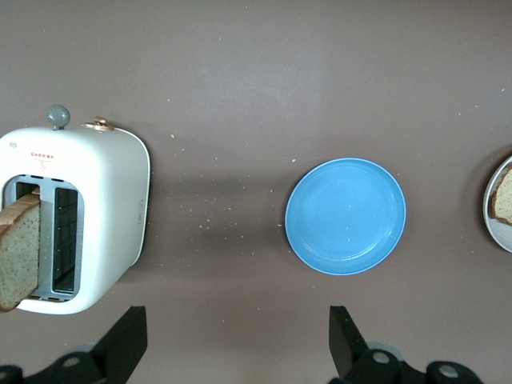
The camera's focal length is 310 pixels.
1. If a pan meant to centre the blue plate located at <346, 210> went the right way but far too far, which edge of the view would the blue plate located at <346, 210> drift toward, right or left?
left
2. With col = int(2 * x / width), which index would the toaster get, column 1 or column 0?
column 0
